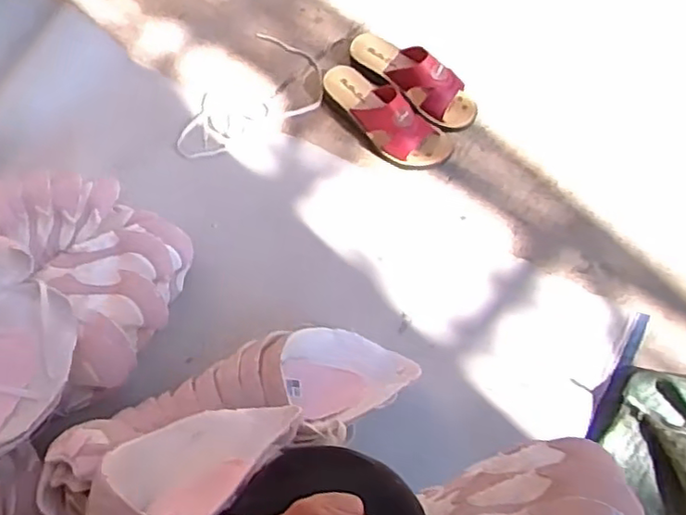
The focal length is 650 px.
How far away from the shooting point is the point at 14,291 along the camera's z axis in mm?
700

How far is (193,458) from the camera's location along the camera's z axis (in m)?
0.612

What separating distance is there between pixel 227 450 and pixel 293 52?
72.1 centimetres

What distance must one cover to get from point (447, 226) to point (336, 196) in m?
0.173

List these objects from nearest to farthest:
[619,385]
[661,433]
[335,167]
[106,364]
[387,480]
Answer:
[387,480]
[106,364]
[661,433]
[619,385]
[335,167]

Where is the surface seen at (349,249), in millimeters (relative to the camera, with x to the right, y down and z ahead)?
(9, -12, 973)

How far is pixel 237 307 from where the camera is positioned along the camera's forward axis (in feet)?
2.951

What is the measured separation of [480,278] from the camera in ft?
3.164

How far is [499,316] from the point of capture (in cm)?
94.0

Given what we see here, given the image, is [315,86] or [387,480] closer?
[387,480]

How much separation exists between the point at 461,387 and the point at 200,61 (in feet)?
2.174

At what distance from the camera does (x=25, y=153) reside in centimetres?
97.0

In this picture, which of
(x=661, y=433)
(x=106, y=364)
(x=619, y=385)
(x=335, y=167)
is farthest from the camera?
(x=335, y=167)

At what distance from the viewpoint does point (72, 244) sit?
32.02 inches

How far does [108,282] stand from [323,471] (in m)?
0.441

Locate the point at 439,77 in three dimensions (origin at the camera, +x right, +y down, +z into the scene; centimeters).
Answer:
(14.4, -27.0, 99.0)

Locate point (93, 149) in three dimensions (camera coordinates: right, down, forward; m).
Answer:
(-0.387, -0.168, 0.988)

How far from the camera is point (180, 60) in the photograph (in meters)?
1.071

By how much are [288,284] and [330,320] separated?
0.078m

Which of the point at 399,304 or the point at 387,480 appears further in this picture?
the point at 399,304

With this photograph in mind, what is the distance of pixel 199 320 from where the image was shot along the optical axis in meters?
0.902

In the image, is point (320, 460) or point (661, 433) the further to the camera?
point (661, 433)

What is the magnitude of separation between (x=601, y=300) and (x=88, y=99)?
2.743 feet
